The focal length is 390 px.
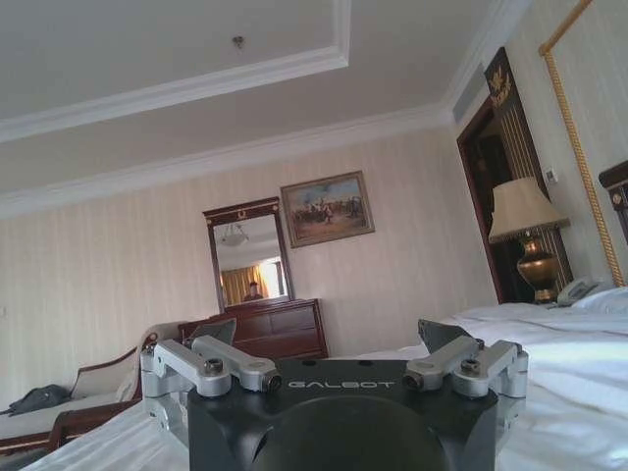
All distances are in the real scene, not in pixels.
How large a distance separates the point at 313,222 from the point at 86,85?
2017 millimetres

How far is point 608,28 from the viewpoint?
5.342ft

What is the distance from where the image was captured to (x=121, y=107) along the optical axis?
279.8cm

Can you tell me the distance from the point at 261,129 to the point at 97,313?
227.9 cm

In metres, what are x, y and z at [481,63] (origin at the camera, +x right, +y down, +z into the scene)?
(1.245, -1.266, 2.765)

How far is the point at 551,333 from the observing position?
0.754 metres

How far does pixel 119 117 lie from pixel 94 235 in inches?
54.37

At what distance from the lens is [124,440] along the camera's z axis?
0.845 m

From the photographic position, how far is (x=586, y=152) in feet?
6.209

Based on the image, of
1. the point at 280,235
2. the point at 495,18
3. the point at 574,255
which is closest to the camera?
the point at 574,255

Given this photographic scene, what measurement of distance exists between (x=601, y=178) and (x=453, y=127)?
1.942m

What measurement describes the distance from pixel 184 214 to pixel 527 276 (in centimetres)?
286.5

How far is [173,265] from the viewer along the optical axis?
3.570 m

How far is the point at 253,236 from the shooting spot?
352.0cm

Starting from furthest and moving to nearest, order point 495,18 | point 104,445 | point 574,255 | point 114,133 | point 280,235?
point 280,235, point 114,133, point 495,18, point 574,255, point 104,445

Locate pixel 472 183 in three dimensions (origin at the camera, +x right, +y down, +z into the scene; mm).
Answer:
(1420, -470, 3339)

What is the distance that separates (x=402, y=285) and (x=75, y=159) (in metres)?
3.061

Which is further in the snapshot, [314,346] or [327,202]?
[327,202]

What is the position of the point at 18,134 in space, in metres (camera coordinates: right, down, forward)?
(-2.154, -0.762, 2.820)

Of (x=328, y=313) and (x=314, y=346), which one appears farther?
(x=328, y=313)

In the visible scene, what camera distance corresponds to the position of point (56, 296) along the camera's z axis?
3.606 meters

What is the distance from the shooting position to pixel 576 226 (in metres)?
2.064
